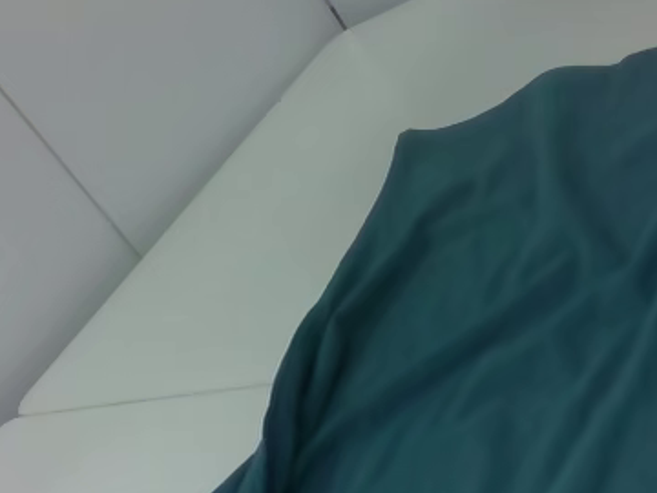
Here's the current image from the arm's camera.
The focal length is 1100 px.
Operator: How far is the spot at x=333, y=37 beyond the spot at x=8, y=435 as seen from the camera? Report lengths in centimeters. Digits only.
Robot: 39.3
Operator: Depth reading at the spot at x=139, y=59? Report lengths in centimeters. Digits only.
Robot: 111.2
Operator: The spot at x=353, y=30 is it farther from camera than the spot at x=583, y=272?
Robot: Yep
